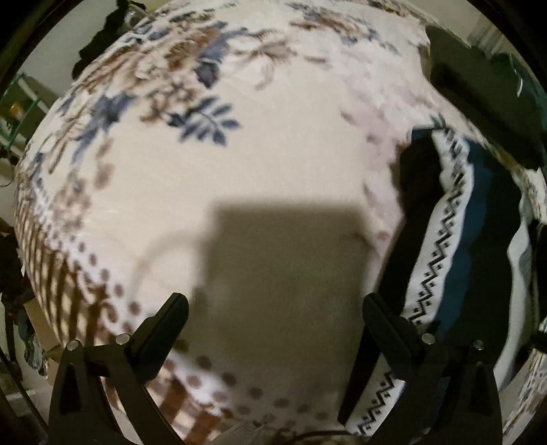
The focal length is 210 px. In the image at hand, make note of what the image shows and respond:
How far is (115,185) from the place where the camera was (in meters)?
0.129

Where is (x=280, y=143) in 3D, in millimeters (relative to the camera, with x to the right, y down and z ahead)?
(3, -64, 145)

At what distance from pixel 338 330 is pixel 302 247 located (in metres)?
0.059

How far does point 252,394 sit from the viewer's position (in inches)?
4.18

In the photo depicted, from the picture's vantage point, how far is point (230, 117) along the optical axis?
0.148 metres

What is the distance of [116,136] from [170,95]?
0.212 ft

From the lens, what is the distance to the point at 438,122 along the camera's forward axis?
6.82 inches

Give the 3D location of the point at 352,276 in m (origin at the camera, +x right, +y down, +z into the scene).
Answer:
(0.049, 0.030, 0.127)

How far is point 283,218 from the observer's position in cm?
13.2

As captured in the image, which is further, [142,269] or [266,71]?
[266,71]

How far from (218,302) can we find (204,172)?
3.41 inches

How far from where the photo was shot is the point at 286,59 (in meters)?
0.171

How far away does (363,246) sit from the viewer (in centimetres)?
13.1

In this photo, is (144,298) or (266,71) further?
(266,71)

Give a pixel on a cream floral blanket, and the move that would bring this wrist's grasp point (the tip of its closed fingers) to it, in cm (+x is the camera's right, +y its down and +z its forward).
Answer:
[274,161], offset (-0.1, -8.3, 1.0)

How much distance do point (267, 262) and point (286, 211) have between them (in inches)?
1.35

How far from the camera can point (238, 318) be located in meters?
0.117
